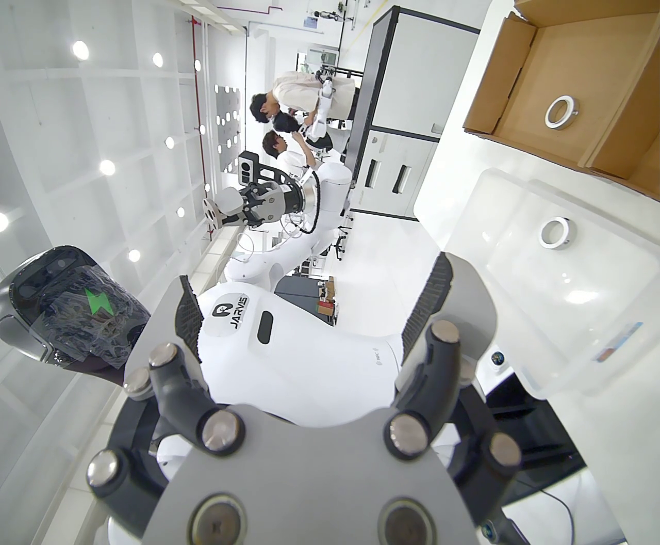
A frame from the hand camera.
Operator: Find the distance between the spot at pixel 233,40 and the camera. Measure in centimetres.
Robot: 508.5 cm.
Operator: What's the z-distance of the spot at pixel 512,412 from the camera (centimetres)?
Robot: 76.1 cm.
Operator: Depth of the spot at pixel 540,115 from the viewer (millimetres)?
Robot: 396 mm.
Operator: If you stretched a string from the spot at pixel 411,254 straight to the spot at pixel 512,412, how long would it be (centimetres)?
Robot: 201.0 cm.
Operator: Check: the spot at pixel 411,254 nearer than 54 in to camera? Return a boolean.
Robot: False
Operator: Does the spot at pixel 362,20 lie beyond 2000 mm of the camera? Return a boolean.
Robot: True
